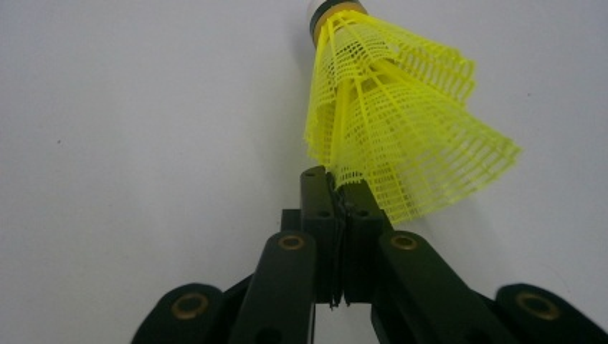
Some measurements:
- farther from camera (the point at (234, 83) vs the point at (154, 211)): the point at (234, 83)
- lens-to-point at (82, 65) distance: 5 inches
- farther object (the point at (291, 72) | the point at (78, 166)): the point at (291, 72)
